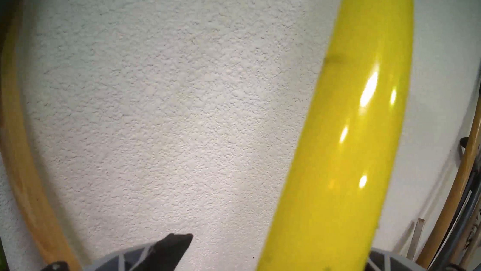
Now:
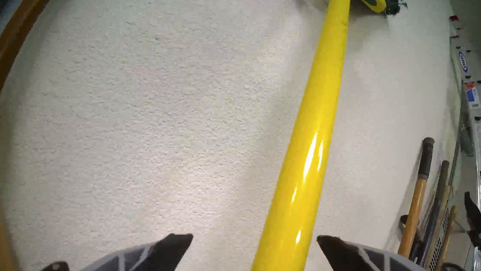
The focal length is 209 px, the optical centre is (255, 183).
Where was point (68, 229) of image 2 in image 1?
[97, 116]
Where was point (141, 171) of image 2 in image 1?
[170, 46]
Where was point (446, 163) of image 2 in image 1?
out of view
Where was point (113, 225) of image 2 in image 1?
[145, 110]
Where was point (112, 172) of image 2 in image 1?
[139, 49]
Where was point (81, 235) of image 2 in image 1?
[112, 123]
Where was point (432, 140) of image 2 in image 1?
out of view
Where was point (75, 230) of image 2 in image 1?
[104, 118]
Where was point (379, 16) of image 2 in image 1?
out of view
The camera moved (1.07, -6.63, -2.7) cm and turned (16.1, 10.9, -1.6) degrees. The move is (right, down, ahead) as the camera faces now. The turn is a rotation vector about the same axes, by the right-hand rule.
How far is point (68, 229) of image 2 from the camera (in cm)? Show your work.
In image 1: (97, 116)
Lens distortion: too large to triangulate
Depth ≈ 18.5 cm
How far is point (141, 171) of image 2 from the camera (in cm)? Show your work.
In image 1: (170, 46)
Lens distortion: too large to triangulate
Depth ≈ 22.1 cm
